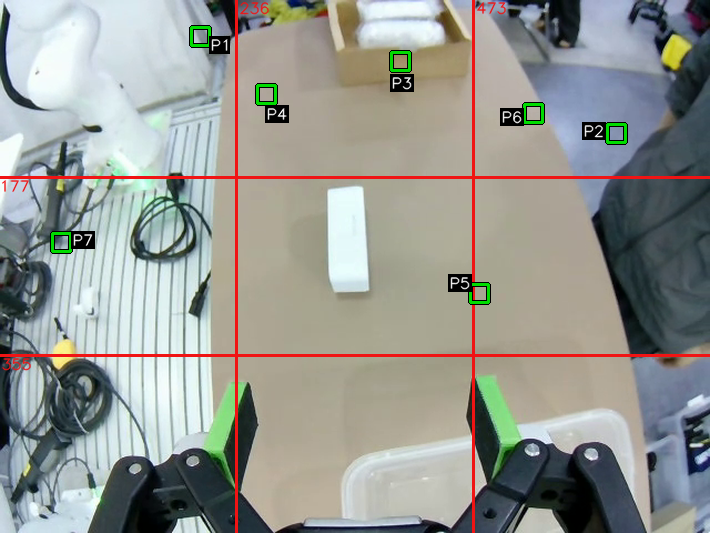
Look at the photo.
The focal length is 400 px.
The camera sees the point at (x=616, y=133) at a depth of 175 cm.
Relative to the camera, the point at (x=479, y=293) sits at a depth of 54 cm.
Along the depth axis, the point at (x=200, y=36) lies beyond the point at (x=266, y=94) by 113 cm.
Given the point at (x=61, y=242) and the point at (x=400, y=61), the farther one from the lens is the point at (x=61, y=242).
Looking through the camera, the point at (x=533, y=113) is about 65 cm away.
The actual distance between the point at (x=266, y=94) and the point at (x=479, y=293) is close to 52 cm.
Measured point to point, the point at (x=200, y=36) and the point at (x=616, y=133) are 230 cm apart.
